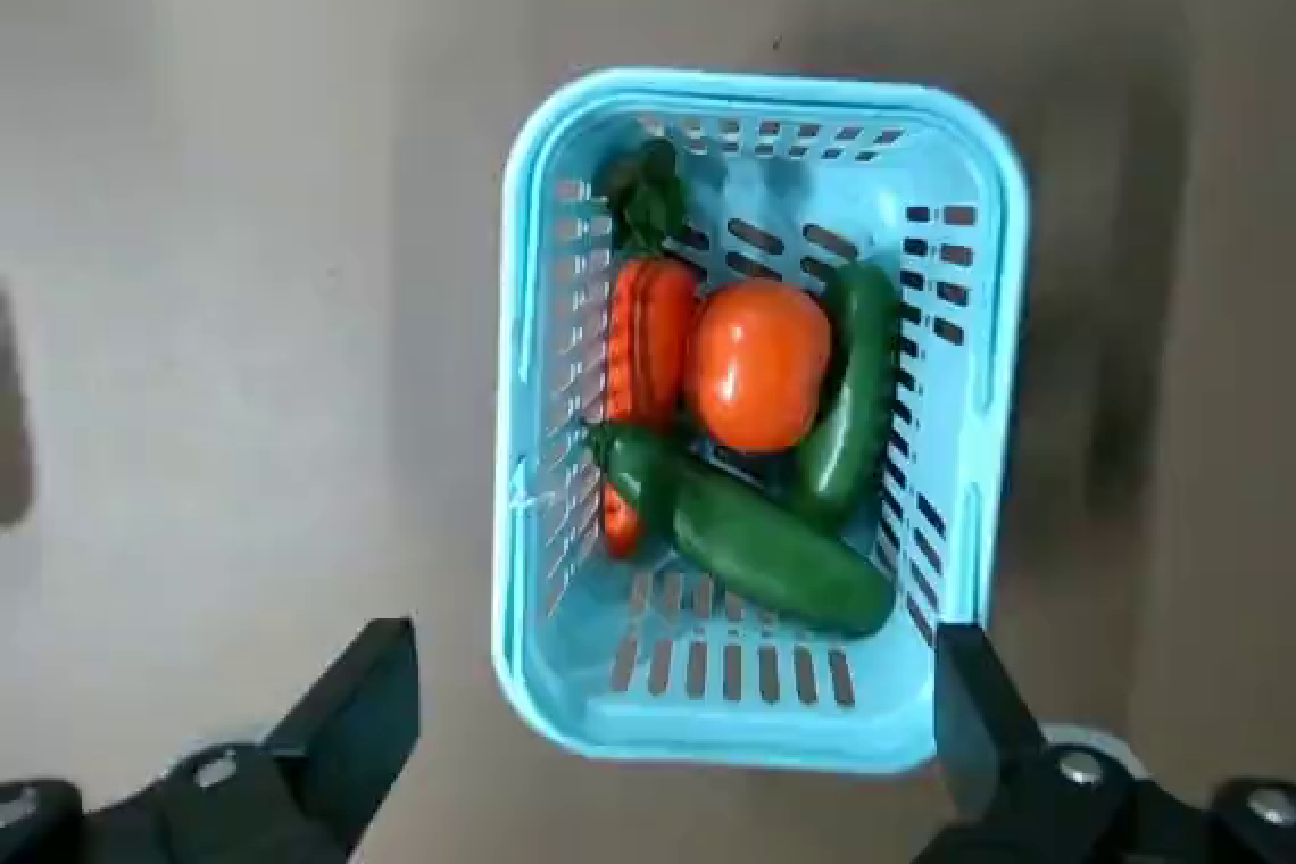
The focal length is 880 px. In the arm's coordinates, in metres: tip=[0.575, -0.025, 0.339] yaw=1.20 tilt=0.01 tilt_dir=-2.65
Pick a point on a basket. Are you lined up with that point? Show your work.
Basket: pixel (628, 660)
Where the gripper would land: (720, 375)
Error right in the image ≈ -0.042 m
Error up in the image ≈ -0.128 m
Image right, in the arm's axes = (cos(yaw), sin(yaw)) = (cos(1.20), sin(1.20)) = (0.362, 0.932)
Image up, in the arm's axes = (-sin(yaw), cos(yaw)) = (-0.932, 0.362)
Move = error right × image right + error up × image up = -0.042 × (0.362, 0.932) + (-0.128) × (-0.932, 0.362) = (0.104, -0.085) m
Goal = tip + move = (0.575, -0.025) + (0.104, -0.085) = (0.679, -0.110) m
Length of the move = √(0.104² + (-0.085)²) = 0.134 m
Lined up (within 0.02 m)? 0.134 ≥ 0.02, so no
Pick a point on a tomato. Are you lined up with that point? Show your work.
Tomato: pixel (760, 339)
Where the gripper would land: (720, 375)
Error right in the image ≈ 0.020 m
Error up in the image ≈ 0.017 m
Image right, in the arm's axes = (cos(yaw), sin(yaw)) = (cos(1.20), sin(1.20)) = (0.362, 0.932)
Image up, in the arm's axes = (-sin(yaw), cos(yaw)) = (-0.932, 0.362)
Move = error right × image right + error up × image up = 0.020 × (0.362, 0.932) + 0.017 × (-0.932, 0.362) = (-0.009, 0.025) m
Goal = tip + move = (0.575, -0.025) + (-0.009, 0.025) = (0.566, 0.000) m
Length of the move = √((-0.009)² + 0.025²) = 0.027 m
Lined up (within 0.02 m)? 0.027 ≥ 0.02, so no
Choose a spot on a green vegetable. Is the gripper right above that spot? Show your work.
Green vegetable: pixel (765, 555)
Where the gripper would land: (720, 375)
Error right in the image ≈ 0.021 m
Error up in the image ≈ -0.088 m
Image right, in the arm's axes = (cos(yaw), sin(yaw)) = (cos(1.20), sin(1.20)) = (0.362, 0.932)
Image up, in the arm's axes = (-sin(yaw), cos(yaw)) = (-0.932, 0.362)
Move = error right × image right + error up × image up = 0.021 × (0.362, 0.932) + (-0.088) × (-0.932, 0.362) = (0.090, -0.012) m
Goal = tip + move = (0.575, -0.025) + (0.090, -0.012) = (0.665, -0.037) m
Length of the move = √(0.090² + (-0.012)²) = 0.091 m
Lined up (within 0.02 m)? 0.091 ≥ 0.02, so no
